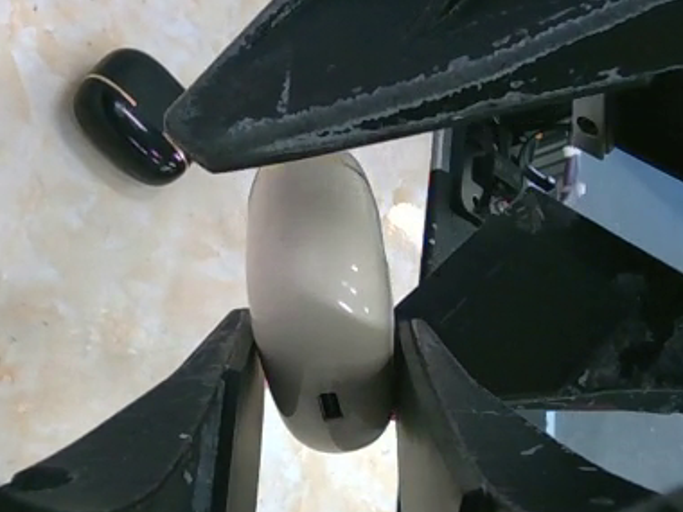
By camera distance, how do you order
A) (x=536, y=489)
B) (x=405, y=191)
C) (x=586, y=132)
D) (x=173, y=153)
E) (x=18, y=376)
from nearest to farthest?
(x=536, y=489) → (x=586, y=132) → (x=18, y=376) → (x=173, y=153) → (x=405, y=191)

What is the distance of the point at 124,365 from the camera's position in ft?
0.97

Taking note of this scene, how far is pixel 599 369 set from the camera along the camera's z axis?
171 mm

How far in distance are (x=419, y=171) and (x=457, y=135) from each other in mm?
44

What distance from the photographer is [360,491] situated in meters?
0.37

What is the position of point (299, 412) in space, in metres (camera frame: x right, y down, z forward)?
(-0.007, 0.024, 0.122)

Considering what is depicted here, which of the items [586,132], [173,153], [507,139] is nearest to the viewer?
[586,132]

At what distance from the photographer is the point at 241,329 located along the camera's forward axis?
131 mm

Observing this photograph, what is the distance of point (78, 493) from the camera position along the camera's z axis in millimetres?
68

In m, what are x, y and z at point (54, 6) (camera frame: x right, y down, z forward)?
(-0.116, -0.101, 0.307)

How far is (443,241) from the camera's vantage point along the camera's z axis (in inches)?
18.03

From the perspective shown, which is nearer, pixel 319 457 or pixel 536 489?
pixel 536 489

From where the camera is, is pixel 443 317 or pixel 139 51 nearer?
pixel 443 317

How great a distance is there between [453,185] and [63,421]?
0.909 ft

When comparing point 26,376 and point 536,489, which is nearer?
point 536,489

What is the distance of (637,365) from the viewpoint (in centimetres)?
16.9

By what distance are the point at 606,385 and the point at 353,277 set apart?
0.265ft

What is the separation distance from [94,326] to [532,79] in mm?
233

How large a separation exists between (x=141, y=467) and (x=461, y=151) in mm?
420

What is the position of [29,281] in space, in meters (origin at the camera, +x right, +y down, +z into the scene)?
(-0.112, 0.009, 0.277)

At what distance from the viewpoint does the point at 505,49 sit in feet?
0.30

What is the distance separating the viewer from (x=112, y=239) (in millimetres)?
304

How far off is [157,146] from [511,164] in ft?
0.89
